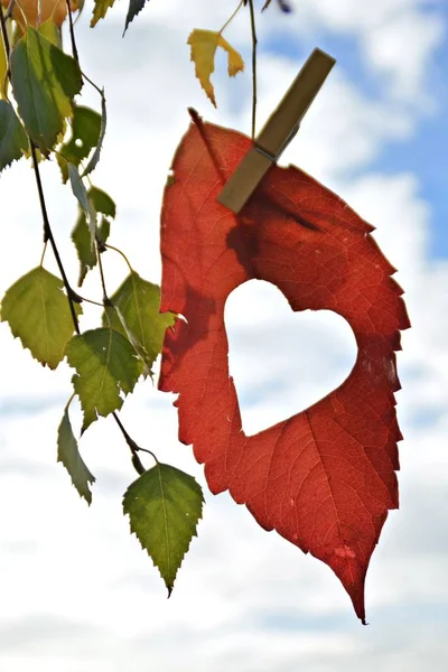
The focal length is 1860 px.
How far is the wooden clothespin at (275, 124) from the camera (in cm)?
57.5
